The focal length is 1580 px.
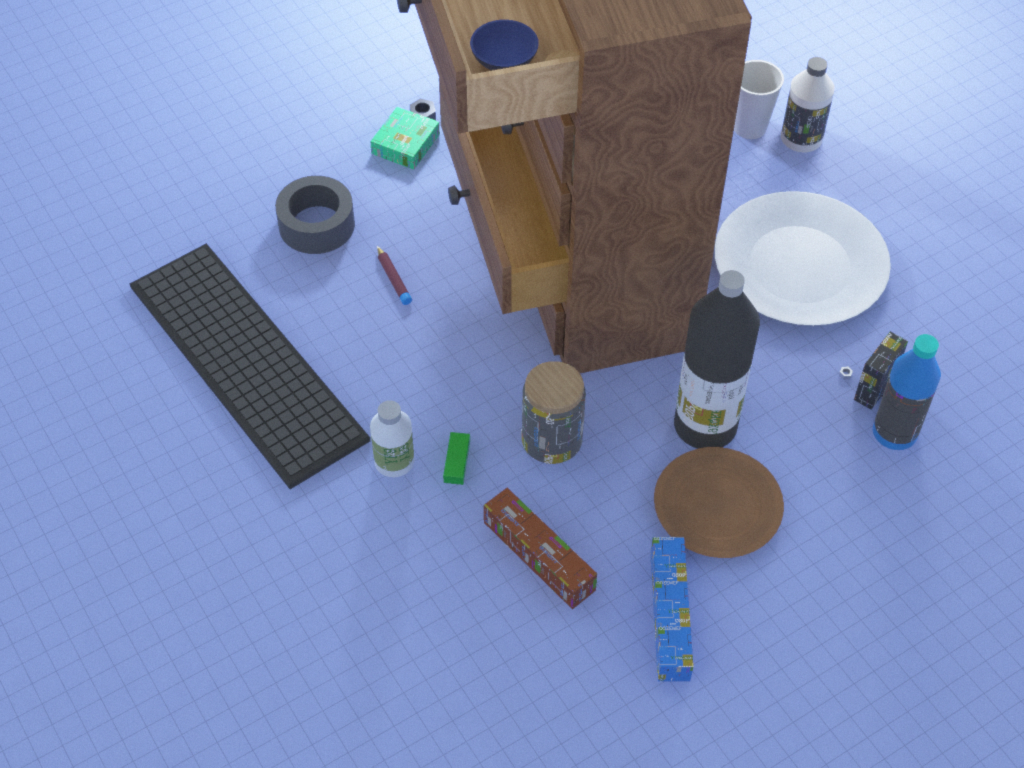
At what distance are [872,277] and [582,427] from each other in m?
0.524

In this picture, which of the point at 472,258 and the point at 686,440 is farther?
the point at 472,258

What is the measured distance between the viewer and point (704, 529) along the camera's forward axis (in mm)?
2073

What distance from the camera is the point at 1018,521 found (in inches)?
82.17

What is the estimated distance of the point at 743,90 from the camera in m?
2.408

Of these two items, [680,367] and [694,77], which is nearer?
[694,77]

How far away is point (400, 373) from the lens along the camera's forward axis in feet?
7.296

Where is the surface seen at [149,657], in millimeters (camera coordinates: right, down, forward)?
(-451, 340, 1966)

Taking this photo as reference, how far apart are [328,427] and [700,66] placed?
0.719 meters

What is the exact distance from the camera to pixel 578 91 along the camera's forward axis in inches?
70.79

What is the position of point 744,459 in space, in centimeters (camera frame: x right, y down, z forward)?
(31.3, 10.2, 212.6)

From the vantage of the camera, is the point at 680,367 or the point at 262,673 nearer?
the point at 262,673

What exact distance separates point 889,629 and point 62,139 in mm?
1459

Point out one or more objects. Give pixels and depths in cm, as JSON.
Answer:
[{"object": "box", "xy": [879, 370], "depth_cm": 212.3}, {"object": "bottle", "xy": [716, 364], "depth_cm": 199.3}]

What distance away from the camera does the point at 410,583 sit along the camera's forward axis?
6.656 ft

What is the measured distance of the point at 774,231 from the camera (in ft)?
7.798

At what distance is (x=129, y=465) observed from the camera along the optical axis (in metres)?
2.132

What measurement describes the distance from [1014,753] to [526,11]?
1076 millimetres
